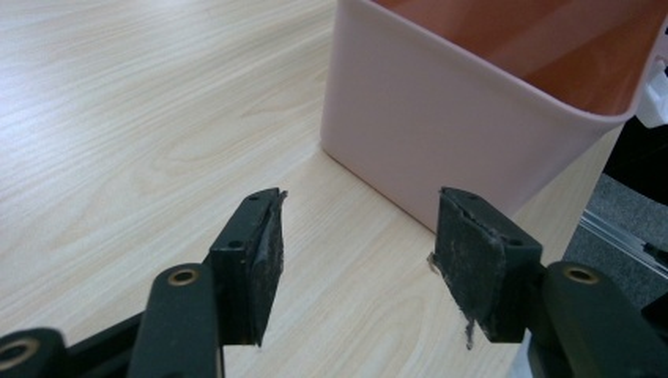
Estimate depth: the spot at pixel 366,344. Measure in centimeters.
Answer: about 19.6 cm
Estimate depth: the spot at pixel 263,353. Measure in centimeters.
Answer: about 18.4 cm
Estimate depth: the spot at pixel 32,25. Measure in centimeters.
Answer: about 31.2 cm
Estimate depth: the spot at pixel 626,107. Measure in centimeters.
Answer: about 15.3 cm
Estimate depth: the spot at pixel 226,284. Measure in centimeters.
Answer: about 7.3 cm
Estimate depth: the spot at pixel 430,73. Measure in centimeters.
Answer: about 17.2 cm
